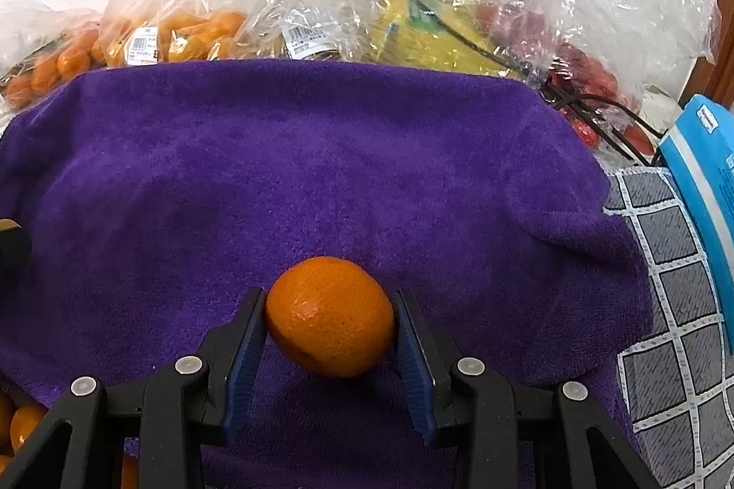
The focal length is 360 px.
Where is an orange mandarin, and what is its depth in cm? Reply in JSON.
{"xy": [330, 315], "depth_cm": 9.5}
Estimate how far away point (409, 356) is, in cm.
8.7
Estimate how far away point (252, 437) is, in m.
0.105
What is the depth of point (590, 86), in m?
0.196
